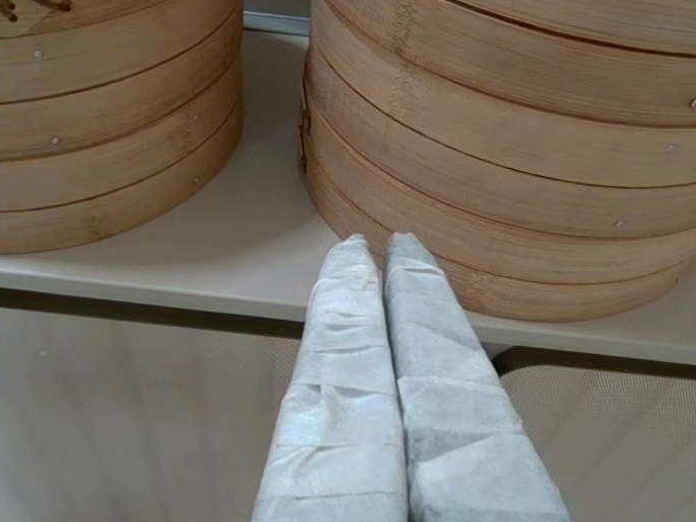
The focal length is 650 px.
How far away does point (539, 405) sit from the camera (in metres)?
0.359

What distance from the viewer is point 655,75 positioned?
0.746 ft

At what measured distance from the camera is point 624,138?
0.806 ft

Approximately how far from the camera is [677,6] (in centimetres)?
21.0

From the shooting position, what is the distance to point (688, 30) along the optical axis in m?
0.215

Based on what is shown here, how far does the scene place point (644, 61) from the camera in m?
0.224

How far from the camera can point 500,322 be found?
324 mm
